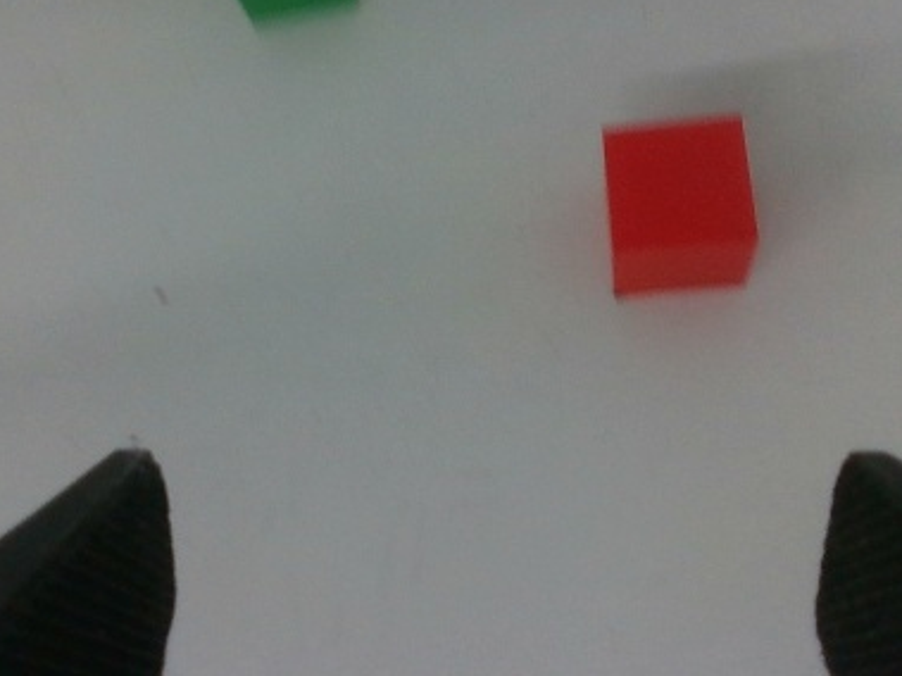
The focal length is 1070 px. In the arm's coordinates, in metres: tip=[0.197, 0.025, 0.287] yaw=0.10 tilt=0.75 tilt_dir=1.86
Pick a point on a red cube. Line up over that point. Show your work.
Red cube: at (677, 163)
Spot straight below the gripper: (589, 636)
Offset right in the picture ≈ 0.038 m
Offset up in the picture ≈ 0.152 m
Picture right, in the arm's axes = (cos(yaw), sin(yaw)) = (cos(0.10), sin(0.10)) = (0.995, 0.100)
Picture up, in the arm's axes = (-sin(yaw), cos(yaw)) = (-0.100, 0.995)
Move = offset right × picture right + offset up × picture up = 0.038 × (0.995, 0.100) + 0.152 × (-0.100, 0.995) = (0.023, 0.155) m
New position = tip + move = (0.197, 0.025) + (0.023, 0.155) = (0.220, 0.180) m
Distance to move = √(0.023² + 0.155²) = 0.157 m
Lined up before moving (within 0.02 m)? 0.157 ≥ 0.02, so no
